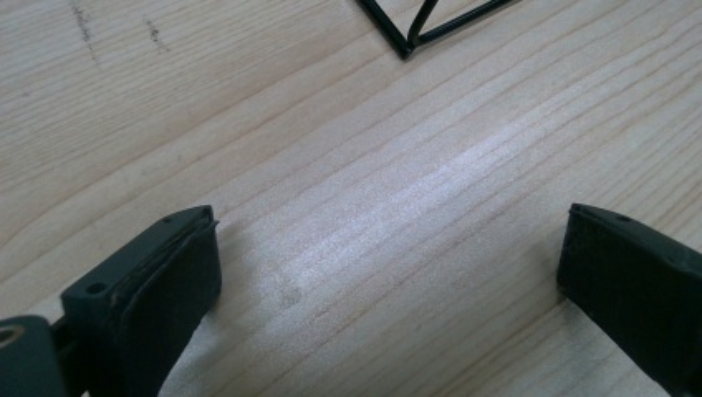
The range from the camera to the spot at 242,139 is 4.5 inches.
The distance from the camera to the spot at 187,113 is 4.6 inches.
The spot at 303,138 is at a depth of 4.5 inches.
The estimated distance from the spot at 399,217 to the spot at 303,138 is 1.5 inches.
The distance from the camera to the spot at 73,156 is 4.4 inches.
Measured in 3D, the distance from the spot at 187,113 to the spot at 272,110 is 1.1 inches.
